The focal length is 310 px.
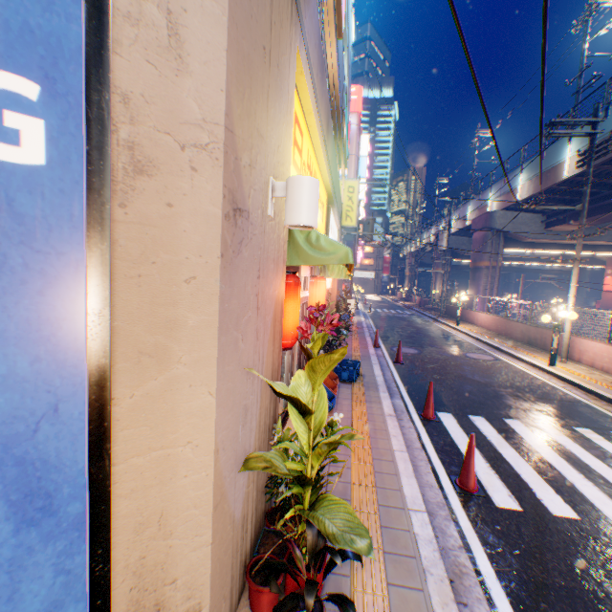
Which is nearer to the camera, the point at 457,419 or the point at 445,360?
the point at 457,419

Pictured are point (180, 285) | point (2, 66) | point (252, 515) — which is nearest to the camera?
point (2, 66)

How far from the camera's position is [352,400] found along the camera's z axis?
287 inches

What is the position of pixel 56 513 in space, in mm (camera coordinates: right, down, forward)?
(-1033, 863, 1270)

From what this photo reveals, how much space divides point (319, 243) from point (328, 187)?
565cm

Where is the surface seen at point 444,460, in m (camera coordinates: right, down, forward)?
(2.43, 2.71, 5.38)

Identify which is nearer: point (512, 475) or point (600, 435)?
point (512, 475)

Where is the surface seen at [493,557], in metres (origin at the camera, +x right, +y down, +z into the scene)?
(2.14, 2.87, 3.48)

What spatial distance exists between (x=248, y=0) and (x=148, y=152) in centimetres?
130

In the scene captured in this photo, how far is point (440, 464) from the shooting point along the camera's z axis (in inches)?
207

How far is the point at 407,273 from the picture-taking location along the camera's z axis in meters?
61.7

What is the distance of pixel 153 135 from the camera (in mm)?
1524

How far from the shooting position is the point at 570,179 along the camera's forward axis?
57.6 ft

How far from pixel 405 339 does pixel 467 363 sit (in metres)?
4.58

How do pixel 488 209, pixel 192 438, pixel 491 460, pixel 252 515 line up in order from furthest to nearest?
pixel 488 209
pixel 491 460
pixel 252 515
pixel 192 438

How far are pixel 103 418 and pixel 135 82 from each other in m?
1.57

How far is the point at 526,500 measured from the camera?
446cm

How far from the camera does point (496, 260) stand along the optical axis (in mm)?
25828

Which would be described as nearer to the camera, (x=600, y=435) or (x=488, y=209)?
(x=600, y=435)

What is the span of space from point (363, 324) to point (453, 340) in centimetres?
542

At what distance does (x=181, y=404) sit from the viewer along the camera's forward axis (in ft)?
5.74

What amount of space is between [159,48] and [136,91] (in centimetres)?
26

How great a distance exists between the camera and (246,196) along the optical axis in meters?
2.14
